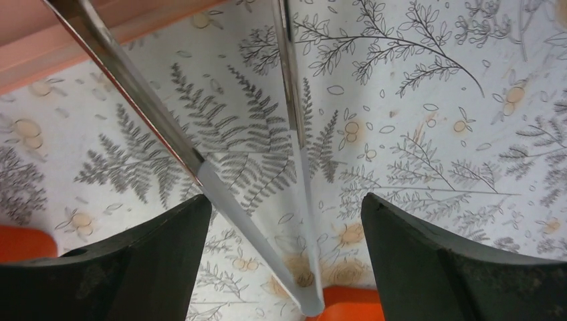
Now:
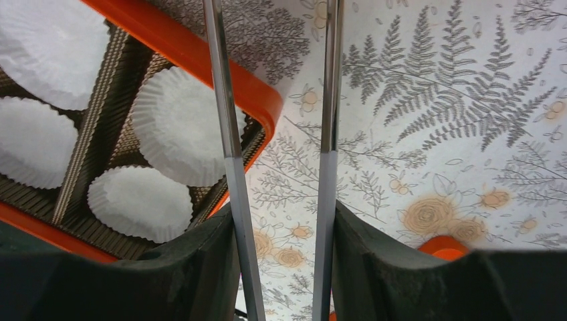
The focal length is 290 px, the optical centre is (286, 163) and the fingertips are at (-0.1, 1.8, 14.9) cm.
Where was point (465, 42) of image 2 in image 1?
[212, 102]
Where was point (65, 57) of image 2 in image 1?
out of view
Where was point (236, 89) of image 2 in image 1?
out of view
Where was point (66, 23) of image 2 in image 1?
out of view
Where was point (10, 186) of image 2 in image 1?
out of view
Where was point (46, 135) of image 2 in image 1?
out of view
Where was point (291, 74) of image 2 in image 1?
[39, 206]
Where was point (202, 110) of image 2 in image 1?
out of view
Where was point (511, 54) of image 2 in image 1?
[269, 96]
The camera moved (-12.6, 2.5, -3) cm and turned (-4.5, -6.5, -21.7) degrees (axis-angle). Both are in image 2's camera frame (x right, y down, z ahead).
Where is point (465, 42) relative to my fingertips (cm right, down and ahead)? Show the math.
Same point in image 1: (212, 102)
Lens distortion: small
Corrected for the turn = (212, 102) rotated by (4.5, 6.5, 21.7) degrees = (276, 62)
Parallax in x = 276 - 465 = -189 px
Pixels from centre = 276 - 286 = -10 px
Depth = (focal length × move right - pixels from centre × move ahead) / parallax = (290 × (-12.6) - (-10) × (-3)) / (-189) = (-3654 - 30) / (-189) = -3684 / (-189) = 19.5 cm
Right of the camera ≈ 12.2 cm
Down from the camera ≈ -8.3 cm
Offset = (right, down, depth) - fingertips = (12.2, -8.3, 19.5) - (-0.1, 1.8, 14.9) = (12.3, -10.1, 4.6) cm
Between the fingers? no
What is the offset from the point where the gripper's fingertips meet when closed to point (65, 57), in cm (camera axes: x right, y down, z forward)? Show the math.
Same point in image 1: out of view, so can't triangulate
Depth by eye ≈ 21.6 cm
Right of the camera ≈ -16.7 cm
Down from the camera ≈ -8.1 cm
Offset = (right, down, depth) - fingertips = (-16.7, -8.1, 21.6) - (-0.1, 1.8, 14.9) = (-16.6, -9.9, 6.7) cm
Between the fingers? no
